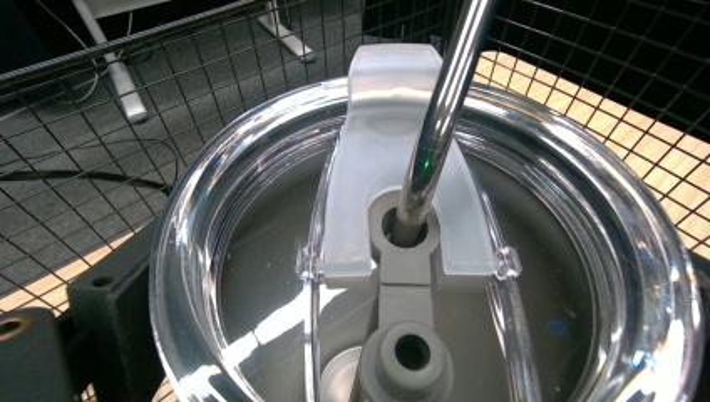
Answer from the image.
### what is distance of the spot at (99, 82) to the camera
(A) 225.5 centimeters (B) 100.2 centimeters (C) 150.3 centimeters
C

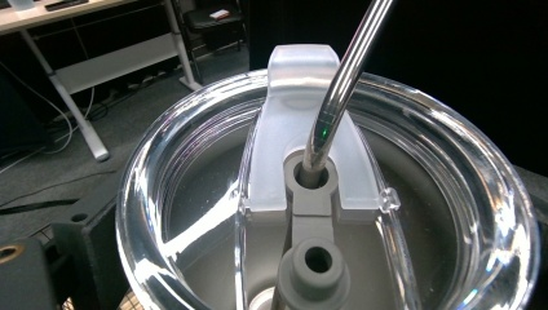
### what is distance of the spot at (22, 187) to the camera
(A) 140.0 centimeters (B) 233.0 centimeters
A

